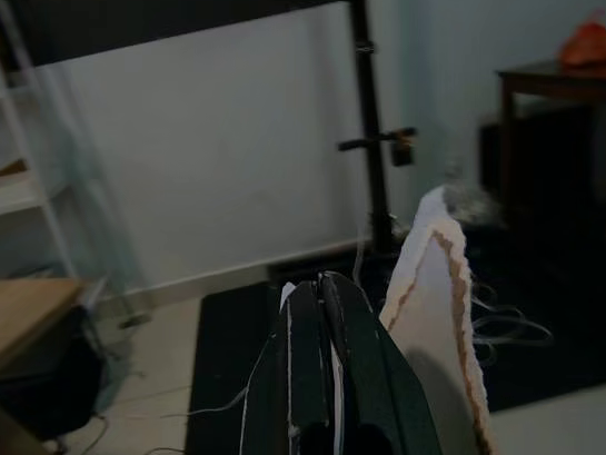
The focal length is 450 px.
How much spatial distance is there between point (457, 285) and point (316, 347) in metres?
0.048

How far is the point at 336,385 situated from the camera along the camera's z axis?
0.074 meters

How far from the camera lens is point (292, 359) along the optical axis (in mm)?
76

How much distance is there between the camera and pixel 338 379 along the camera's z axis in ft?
0.240

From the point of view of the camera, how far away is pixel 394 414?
0.224ft

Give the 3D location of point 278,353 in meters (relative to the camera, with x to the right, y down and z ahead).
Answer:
(-0.004, 0.022, 0.080)

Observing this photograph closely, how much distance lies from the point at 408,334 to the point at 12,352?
504 millimetres

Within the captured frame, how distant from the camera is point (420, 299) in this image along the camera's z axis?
0.114 m

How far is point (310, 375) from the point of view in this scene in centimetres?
7.3

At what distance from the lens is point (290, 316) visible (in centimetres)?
8.6

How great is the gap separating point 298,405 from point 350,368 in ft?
0.034

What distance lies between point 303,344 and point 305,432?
16mm

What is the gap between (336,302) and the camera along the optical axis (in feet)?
0.290

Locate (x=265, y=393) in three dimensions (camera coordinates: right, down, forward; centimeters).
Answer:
(-0.6, 2.8, 7.5)

